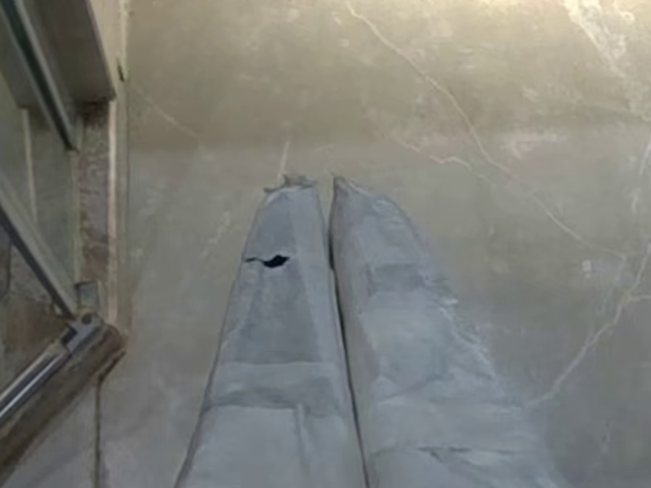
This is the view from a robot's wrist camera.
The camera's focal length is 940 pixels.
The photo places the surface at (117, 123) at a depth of 0.708 m.
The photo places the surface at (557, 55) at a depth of 0.798 m.
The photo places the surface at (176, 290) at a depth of 0.696 m.
